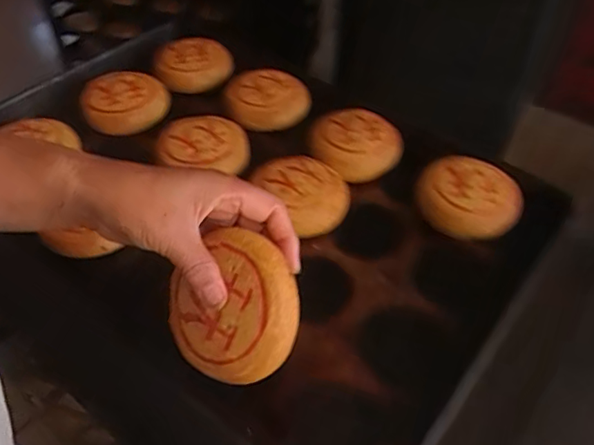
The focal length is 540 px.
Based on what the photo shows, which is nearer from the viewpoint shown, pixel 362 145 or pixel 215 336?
pixel 215 336

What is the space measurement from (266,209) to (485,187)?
11.08 inches

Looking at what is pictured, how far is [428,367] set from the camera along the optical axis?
42.6 cm

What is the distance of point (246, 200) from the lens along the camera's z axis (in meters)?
0.36

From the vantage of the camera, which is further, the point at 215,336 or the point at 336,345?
the point at 336,345

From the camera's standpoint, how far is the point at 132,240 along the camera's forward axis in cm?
34.1

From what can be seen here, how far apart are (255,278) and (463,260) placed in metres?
0.27

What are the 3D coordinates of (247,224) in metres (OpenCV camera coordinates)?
(-0.034, 0.001, 0.376)

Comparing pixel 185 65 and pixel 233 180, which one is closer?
pixel 233 180

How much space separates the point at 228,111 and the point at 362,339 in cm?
35.4

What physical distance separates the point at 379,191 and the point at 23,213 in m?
0.35

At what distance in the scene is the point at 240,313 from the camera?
34.7 cm

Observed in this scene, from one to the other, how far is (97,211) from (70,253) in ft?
0.66

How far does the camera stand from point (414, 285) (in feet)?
1.68

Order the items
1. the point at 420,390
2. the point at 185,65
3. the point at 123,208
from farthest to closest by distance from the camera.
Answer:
the point at 185,65, the point at 420,390, the point at 123,208

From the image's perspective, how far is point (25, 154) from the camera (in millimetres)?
349

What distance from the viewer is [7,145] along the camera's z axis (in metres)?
0.35

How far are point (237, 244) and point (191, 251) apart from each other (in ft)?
0.10

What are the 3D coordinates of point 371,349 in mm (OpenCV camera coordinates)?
(62, 106, 449)

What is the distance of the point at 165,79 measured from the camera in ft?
2.35

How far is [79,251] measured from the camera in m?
0.52

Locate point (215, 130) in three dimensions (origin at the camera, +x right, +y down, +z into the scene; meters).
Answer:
(-0.093, -0.105, 0.617)

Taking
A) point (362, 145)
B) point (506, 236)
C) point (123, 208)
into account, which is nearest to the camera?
point (123, 208)
